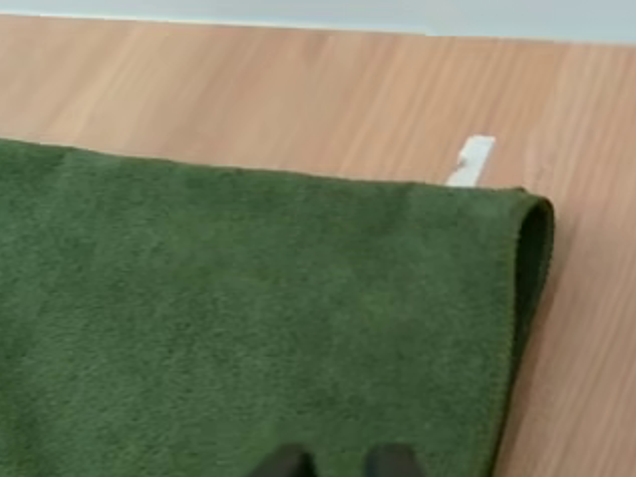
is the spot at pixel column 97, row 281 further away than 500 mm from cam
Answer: Nope.
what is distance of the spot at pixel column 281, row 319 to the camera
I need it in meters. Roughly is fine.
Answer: Roughly 0.29 m.
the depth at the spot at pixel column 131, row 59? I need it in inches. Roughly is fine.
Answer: 18 in from the camera.
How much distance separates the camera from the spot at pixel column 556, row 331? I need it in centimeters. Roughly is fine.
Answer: Estimated at 25 cm.
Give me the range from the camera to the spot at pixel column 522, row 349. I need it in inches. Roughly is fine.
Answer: It's 10 in away.
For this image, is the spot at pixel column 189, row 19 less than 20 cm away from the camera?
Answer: Nope.
